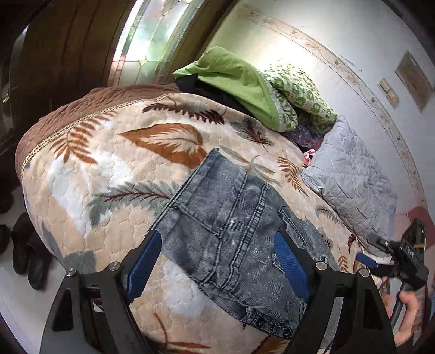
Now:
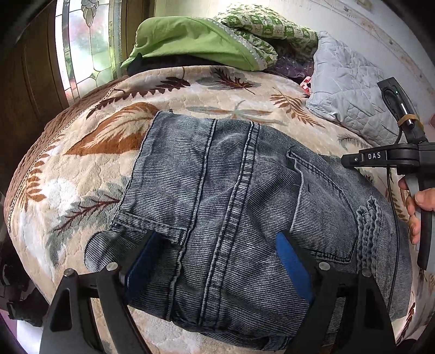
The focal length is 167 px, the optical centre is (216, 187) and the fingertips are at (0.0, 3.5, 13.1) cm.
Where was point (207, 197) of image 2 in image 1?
[236, 217]
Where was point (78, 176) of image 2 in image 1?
[133, 162]
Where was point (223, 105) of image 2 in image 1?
[244, 154]
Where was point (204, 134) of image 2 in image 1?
[240, 180]
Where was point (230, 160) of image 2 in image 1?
[251, 201]
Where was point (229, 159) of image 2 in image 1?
[251, 201]
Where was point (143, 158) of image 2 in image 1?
[200, 176]
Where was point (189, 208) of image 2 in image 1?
[224, 219]
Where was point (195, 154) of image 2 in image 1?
[234, 190]
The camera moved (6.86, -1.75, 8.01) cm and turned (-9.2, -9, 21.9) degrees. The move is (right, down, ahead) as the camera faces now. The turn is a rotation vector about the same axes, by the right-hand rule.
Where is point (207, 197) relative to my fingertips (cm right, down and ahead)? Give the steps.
Same point in image 1: (236, 217)
Lens distortion: small
Corrected for the turn = (236, 217) rotated by (9.2, 9, -21.9) degrees = (267, 176)
Parallax in x = 267 - 207 = 60 px
Pixels from centre = 267 - 216 = 51 px
Depth = (focal length × move right - pixels from centre × move ahead) / parallax = (167 × 6.86 - 51 × 8.01) / 60 = (1145.62 - 408.51) / 60 = 737.11 / 60 = 12.3 cm
Right of the camera = (x - centre x) × depth / focal length = (207 - 216) × 12.3 / 167 = -0.7 cm
Down from the camera = (y - centre y) × depth / focal length = (197 - 187) × 12.3 / 167 = 0.7 cm
From the fingertips = (right, down, depth) - fingertips = (-0.7, 0.7, 12.3) - (0.0, 3.5, 13.1) = (-0.7, -2.8, -0.8) cm
If I closed now, would that point be between the fingertips? no
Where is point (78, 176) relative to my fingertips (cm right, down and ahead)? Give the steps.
Same point in image 1: (133, 162)
Lens distortion: too large to triangulate
Depth ≈ 14.7 cm
Right of the camera ≈ -16.4 cm
Down from the camera ≈ -1.3 cm
From the fingertips = (right, down, depth) - fingertips = (-16.4, -1.3, 14.7) - (0.0, 3.5, 13.1) = (-16.4, -4.8, 1.6) cm
If I closed now, would that point be between the fingertips? no
